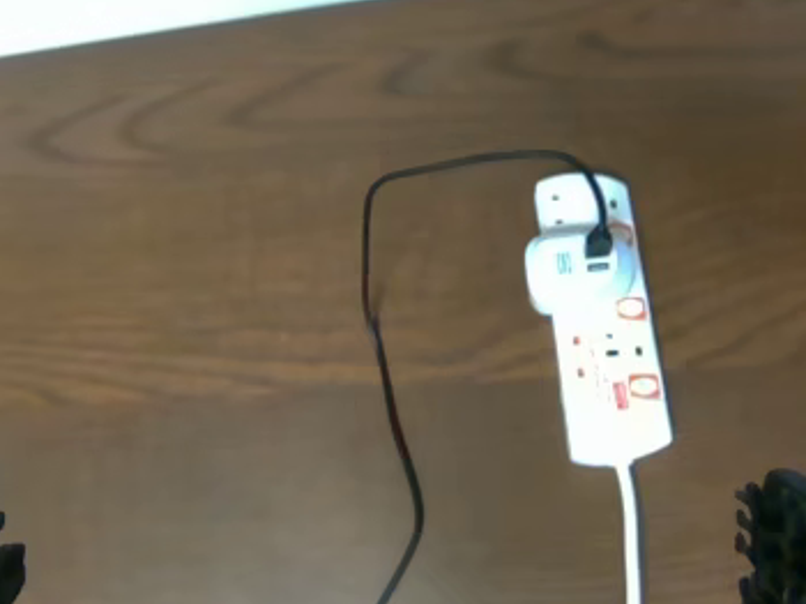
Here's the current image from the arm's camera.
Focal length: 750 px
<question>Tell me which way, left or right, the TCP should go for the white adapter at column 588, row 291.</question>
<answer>right</answer>
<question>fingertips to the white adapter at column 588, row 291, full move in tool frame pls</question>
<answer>15.5 centimetres right; 13.9 centimetres down; 37.2 centimetres forward</answer>
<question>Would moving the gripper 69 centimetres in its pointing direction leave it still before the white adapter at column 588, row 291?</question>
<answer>nope</answer>
